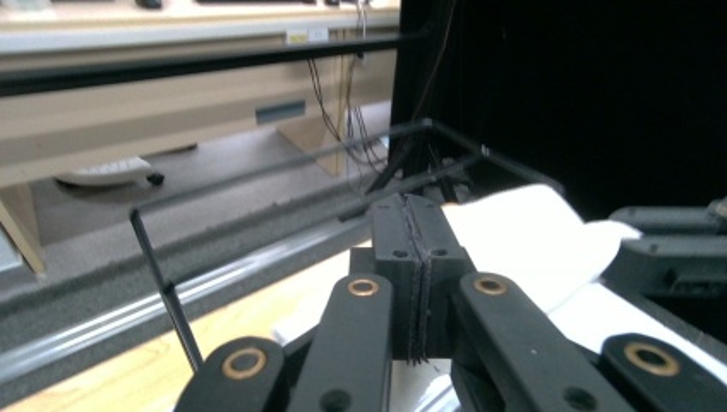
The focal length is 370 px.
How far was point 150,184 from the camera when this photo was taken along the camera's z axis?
1629mm

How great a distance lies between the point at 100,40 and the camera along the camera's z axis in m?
0.965

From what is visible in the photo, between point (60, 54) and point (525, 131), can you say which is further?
point (525, 131)

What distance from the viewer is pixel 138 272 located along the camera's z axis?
1247 mm

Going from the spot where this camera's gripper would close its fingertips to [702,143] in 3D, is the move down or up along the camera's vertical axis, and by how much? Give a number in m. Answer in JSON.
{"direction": "up", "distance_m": 0.169}

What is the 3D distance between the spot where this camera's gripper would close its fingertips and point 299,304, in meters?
0.387

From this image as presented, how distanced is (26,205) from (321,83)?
1178 millimetres

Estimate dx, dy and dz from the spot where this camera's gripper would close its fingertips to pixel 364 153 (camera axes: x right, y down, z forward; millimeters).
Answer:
(-8, -287, 1864)

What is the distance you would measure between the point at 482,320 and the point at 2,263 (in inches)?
60.48

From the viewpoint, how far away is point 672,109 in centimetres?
98.4

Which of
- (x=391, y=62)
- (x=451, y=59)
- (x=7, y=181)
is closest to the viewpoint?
(x=7, y=181)

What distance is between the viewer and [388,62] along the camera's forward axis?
5.419 ft

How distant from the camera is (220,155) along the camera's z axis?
1880 millimetres

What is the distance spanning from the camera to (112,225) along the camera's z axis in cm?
141.1

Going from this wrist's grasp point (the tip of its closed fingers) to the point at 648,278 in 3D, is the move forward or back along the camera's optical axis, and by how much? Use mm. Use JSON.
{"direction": "forward", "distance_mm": 27}

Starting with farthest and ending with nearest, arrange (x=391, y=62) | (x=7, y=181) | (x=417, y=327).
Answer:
1. (x=391, y=62)
2. (x=7, y=181)
3. (x=417, y=327)

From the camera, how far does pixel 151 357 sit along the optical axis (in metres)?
0.400

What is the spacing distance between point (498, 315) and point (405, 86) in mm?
1428

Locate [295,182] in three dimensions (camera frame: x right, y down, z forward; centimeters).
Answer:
(-32.0, -11.0, 174.6)

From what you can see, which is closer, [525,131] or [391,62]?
[525,131]

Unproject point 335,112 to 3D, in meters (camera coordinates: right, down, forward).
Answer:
(-0.127, -0.412, 1.637)

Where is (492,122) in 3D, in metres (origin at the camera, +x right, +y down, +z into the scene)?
(0.523, -0.339, 1.508)

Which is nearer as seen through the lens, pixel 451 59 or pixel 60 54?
pixel 60 54

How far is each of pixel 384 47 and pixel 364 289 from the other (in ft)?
4.031

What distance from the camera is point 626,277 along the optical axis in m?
0.143

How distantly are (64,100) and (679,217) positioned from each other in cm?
134.5
